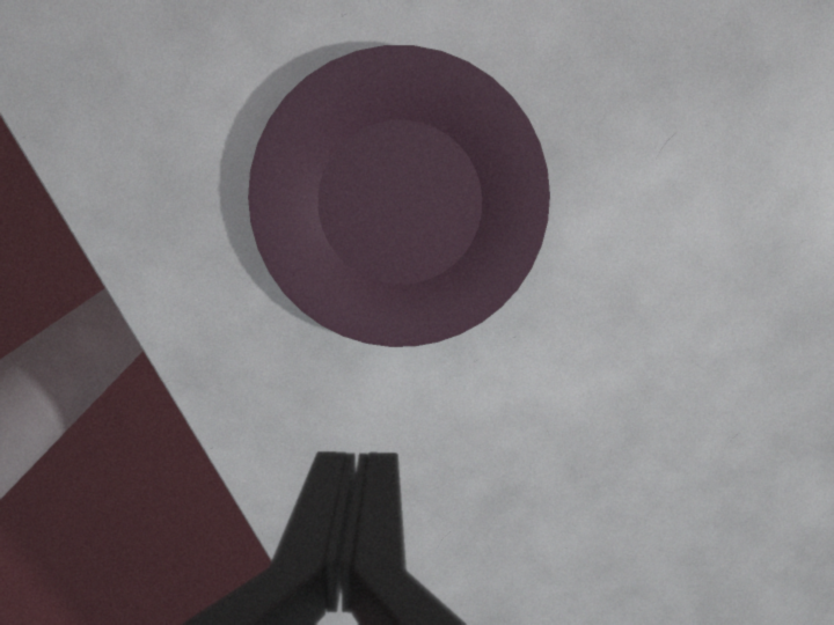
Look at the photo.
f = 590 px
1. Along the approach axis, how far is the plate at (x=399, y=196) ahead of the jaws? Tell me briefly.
About 23.1 cm.
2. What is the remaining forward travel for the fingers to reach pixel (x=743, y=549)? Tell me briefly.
Around 25.4 cm to go.
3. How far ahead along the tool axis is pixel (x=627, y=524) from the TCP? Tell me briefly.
24.9 cm more.
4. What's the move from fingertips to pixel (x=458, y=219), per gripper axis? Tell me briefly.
About 3.4 cm right, 0.8 cm up and 23.3 cm forward.
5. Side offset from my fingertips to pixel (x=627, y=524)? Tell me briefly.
Something like 16.0 cm right.
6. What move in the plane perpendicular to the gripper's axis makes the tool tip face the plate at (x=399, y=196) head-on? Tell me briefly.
About 0.2 cm right and 2.1 cm up.
